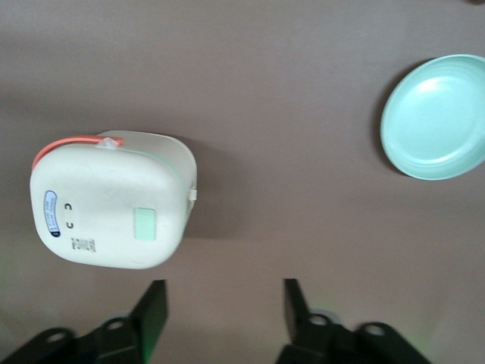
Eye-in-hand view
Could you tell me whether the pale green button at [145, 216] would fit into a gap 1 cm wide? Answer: No.
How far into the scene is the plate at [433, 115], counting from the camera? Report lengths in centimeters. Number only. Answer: 47.7
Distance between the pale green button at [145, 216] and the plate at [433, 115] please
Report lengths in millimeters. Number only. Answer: 474
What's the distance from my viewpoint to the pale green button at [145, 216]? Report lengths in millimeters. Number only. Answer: 358
